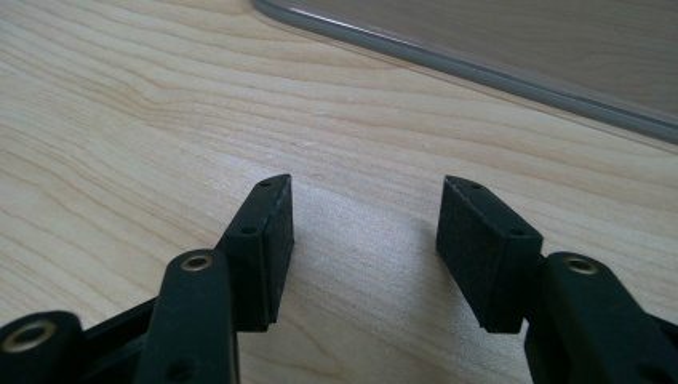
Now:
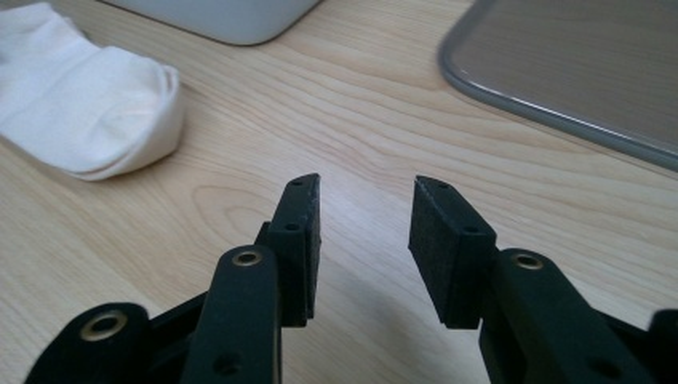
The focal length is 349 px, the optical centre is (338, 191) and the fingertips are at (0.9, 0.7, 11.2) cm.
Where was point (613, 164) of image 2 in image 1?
[411, 77]
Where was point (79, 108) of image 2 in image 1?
out of view
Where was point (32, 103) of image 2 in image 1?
out of view
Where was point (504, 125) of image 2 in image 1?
[306, 46]
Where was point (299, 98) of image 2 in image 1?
[74, 32]
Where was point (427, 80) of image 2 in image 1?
[231, 5]
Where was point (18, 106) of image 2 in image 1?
out of view
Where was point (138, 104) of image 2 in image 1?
out of view
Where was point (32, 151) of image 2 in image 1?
out of view
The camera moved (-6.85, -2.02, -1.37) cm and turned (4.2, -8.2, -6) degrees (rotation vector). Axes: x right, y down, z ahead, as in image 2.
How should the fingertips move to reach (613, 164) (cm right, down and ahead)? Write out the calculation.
Match in image 1: (411, 77)
Lens distortion: small
Corrected for the turn = (411, 77) rotated by (-4.2, 8.2, 6) degrees = (474, 111)
Parallax in x = 474 - 613 = -139 px
Pixels from centre = 474 - 338 = 136 px
Depth = (focal length * move right - pixels from centre * move ahead) / parallax = (349 * (-6.85) - 136 * (-1.37)) / (-139) = (-2390.65 - (-186.32)) / (-139) = -2204.33 / (-139) = 15.9 cm
Right of the camera ~ 12.7 cm
Down from the camera ~ -1.3 cm
Offset = (right, down, depth) - fingertips = (12.7, -1.3, 15.9) - (0.9, 0.7, 11.2) = (11.8, -2.0, 4.7) cm
Between the fingers? no
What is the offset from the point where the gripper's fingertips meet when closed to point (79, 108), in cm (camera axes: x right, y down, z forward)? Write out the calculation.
Match in image 1: out of view, so can't triangulate
Depth by eye ~ 18.8 cm
Right of the camera ~ -14.1 cm
Down from the camera ~ -4.6 cm
Offset = (right, down, depth) - fingertips = (-14.1, -4.6, 18.8) - (0.9, 0.7, 11.2) = (-15.0, -5.3, 7.6) cm
Between the fingers? no
